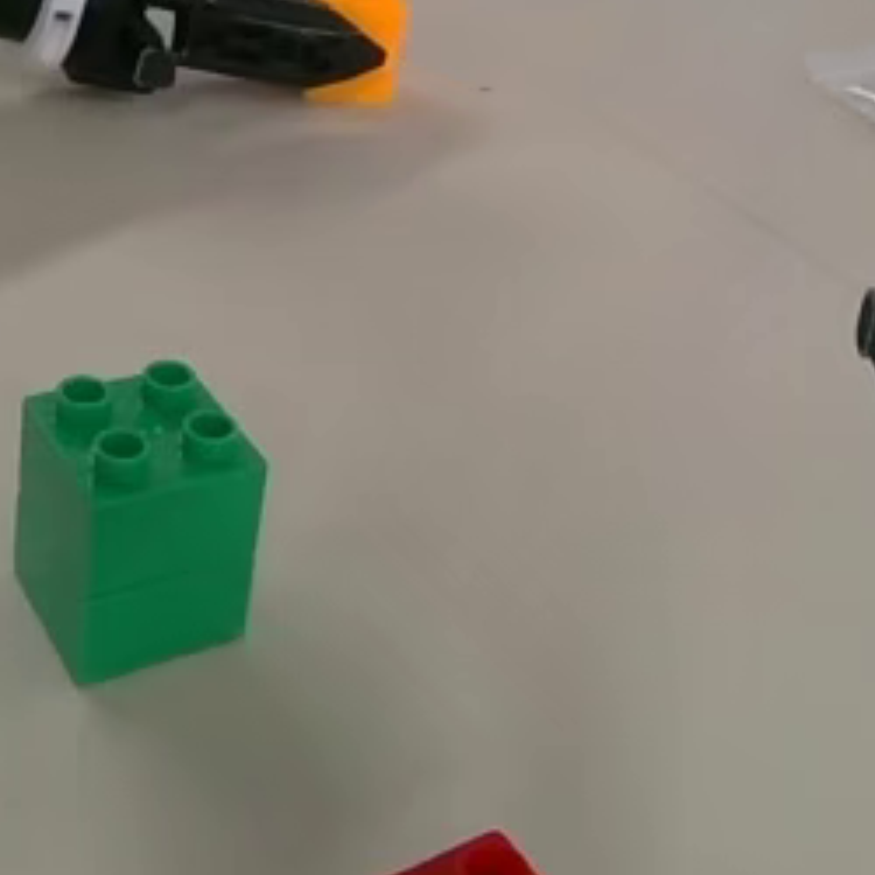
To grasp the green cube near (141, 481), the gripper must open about 42 mm.
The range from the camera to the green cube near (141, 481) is 222 mm.
